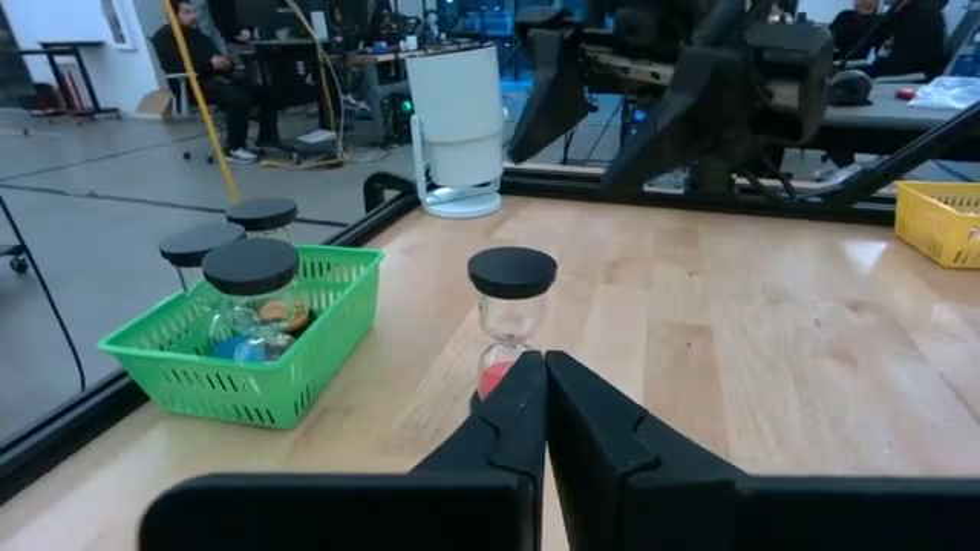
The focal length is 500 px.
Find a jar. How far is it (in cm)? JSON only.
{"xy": [267, 215], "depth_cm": 32.4}
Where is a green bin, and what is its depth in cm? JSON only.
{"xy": [209, 387], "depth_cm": 27.0}
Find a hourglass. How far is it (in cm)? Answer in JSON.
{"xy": [512, 270], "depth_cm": 24.8}
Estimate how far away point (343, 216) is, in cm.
279.4
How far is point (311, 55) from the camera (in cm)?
382.9
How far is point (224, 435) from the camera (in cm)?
28.4
